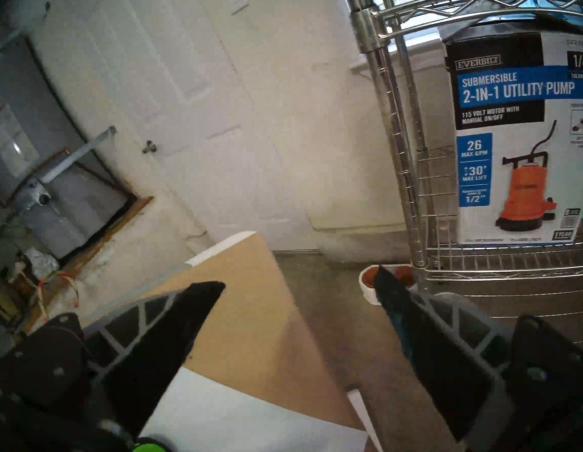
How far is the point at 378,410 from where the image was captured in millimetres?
730

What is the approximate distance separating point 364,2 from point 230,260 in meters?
0.335

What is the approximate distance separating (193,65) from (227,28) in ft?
0.786

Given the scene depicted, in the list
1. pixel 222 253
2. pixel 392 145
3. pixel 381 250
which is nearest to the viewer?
pixel 392 145

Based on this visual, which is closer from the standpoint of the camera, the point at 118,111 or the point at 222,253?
the point at 222,253

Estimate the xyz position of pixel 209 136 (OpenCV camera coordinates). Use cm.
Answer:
(-38.2, -41.2, 111.3)

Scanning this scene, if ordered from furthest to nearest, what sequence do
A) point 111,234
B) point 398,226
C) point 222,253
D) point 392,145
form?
point 111,234 → point 398,226 → point 222,253 → point 392,145

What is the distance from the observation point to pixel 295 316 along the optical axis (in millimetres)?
230

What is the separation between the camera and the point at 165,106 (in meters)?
1.085

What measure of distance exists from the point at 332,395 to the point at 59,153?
170.1 centimetres

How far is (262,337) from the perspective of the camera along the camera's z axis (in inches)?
8.90

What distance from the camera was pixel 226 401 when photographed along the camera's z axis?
189 millimetres

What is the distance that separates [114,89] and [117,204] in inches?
27.70

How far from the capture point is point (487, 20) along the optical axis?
188 mm

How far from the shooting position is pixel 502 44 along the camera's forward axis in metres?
0.197

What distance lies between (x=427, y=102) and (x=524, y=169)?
1.462 ft

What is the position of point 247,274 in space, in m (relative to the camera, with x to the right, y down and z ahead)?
(-0.055, 0.060, 0.306)

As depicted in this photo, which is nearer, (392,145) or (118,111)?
(392,145)

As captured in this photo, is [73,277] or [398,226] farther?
[73,277]

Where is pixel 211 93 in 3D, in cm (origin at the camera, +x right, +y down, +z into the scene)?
(-32.7, -53.5, 95.4)

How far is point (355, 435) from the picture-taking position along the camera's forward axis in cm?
13.8

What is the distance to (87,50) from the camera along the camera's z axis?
3.234 ft

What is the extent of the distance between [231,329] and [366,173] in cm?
79.7
